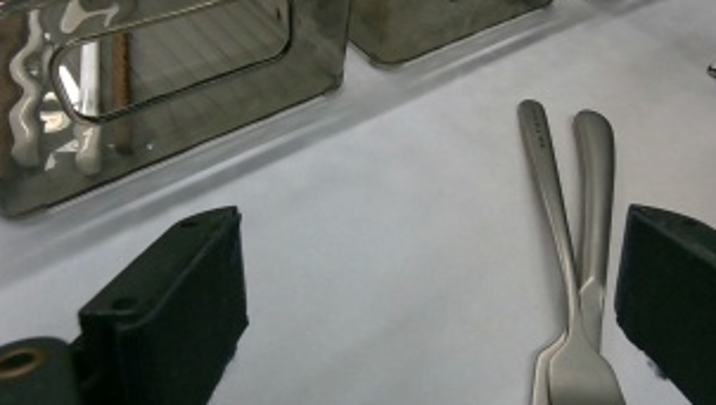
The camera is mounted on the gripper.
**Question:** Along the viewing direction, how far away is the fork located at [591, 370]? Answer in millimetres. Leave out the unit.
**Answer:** 169

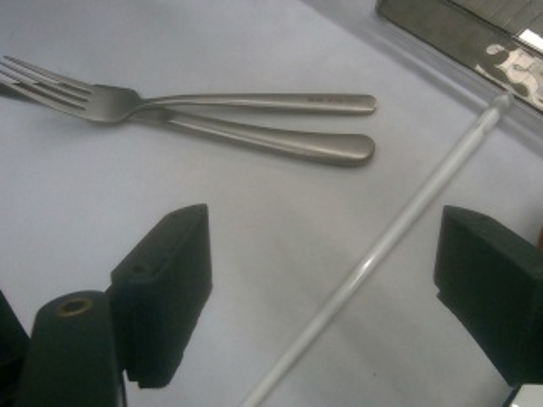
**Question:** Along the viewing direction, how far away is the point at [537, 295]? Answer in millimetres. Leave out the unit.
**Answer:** 65

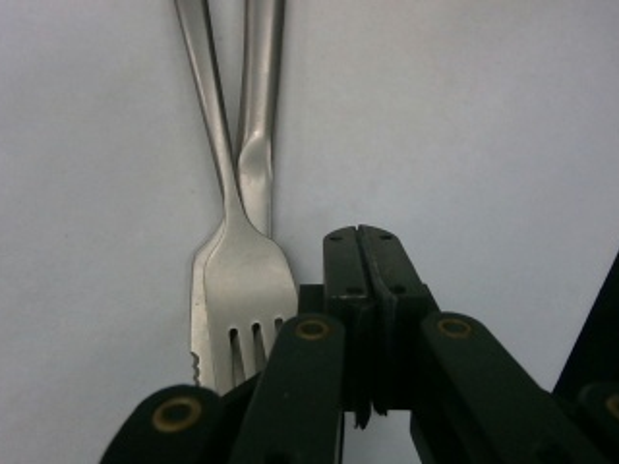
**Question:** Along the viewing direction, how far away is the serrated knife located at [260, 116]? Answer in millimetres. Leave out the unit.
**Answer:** 125

